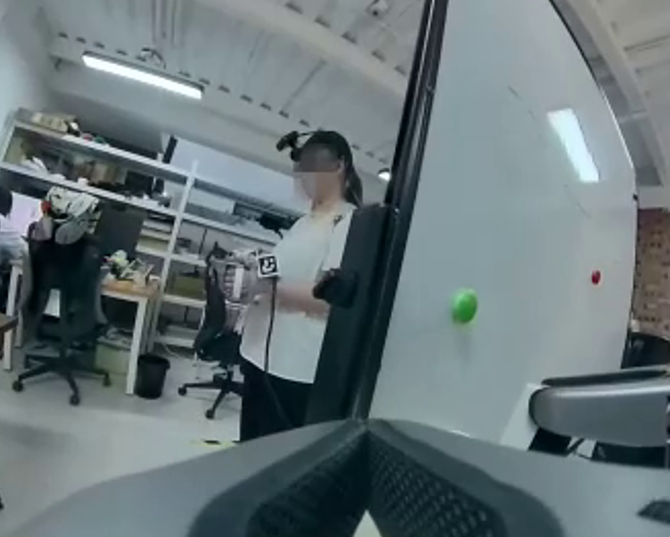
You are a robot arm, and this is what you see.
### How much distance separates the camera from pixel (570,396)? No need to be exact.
about 13 cm

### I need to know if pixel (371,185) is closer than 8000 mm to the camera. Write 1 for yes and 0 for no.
1

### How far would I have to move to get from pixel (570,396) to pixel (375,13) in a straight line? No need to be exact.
about 274 cm

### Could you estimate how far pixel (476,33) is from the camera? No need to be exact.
about 30 cm

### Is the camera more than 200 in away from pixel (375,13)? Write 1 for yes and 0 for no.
0

